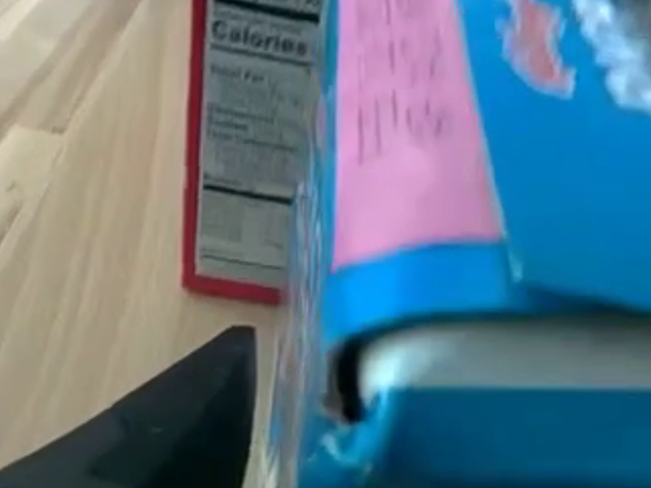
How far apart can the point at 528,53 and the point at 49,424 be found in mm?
145

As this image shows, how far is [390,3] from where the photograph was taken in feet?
0.23

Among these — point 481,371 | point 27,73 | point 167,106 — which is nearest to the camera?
point 481,371

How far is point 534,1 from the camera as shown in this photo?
0.07 meters

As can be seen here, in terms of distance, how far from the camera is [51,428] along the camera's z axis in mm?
159

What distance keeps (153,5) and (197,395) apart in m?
0.26

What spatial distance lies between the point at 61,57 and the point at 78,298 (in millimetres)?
379

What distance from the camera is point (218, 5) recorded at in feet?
0.44

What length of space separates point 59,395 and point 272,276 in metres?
0.06

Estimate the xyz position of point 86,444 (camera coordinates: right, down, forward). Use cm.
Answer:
(-2.4, 2.0, 6.6)

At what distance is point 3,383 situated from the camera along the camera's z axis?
0.539 feet

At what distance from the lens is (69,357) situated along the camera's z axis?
0.567ft

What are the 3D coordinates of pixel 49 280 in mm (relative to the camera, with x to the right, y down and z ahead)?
(-78, 10, 188)

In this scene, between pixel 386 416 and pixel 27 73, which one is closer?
pixel 386 416

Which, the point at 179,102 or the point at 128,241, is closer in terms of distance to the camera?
the point at 128,241

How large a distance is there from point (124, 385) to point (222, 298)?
0.04m

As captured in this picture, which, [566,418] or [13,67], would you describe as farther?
[13,67]

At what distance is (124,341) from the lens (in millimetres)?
179

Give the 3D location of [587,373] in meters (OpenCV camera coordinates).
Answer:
(0.018, 0.009, 0.044)

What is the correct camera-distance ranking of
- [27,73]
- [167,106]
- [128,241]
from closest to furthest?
[128,241], [167,106], [27,73]

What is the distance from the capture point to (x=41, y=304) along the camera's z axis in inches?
7.17

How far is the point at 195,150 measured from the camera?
15.9cm

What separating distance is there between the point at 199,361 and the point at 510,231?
5.5 cm
